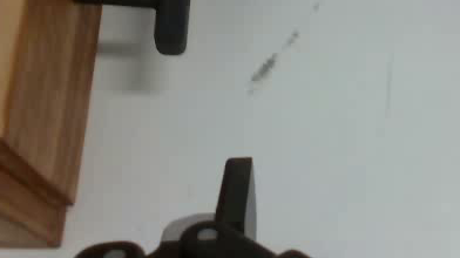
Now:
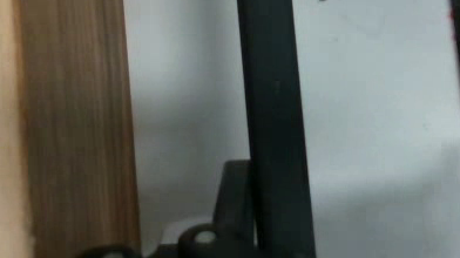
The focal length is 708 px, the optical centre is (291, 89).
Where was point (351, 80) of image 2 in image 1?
out of view
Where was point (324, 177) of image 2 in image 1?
out of view
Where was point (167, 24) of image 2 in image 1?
out of view
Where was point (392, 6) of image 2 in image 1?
out of view
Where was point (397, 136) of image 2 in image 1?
out of view
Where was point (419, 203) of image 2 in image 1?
out of view
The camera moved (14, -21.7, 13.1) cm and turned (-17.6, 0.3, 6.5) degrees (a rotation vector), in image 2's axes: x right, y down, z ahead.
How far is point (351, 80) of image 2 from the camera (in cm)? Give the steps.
In image 1: out of view, so can't triangulate
Depth ≈ 25.1 cm
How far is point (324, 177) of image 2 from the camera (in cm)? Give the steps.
In image 1: out of view, so can't triangulate
Depth ≈ 24.8 cm
